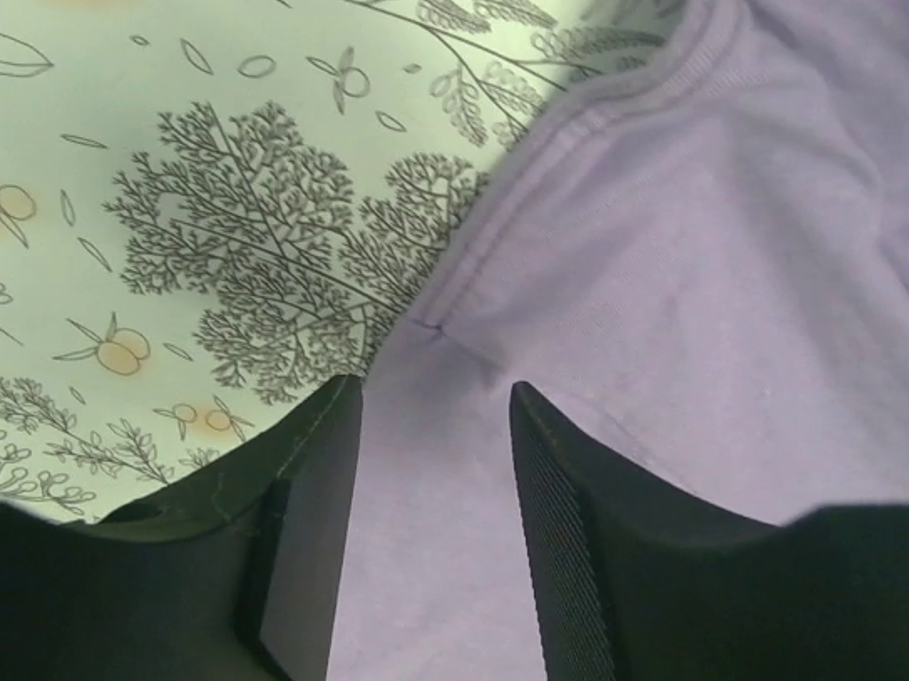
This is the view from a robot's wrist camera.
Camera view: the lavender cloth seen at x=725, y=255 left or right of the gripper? right
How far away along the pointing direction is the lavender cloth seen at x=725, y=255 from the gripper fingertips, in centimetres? about 3.1 centimetres
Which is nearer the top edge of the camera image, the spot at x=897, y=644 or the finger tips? the finger tips
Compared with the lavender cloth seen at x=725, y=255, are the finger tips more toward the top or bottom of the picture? bottom
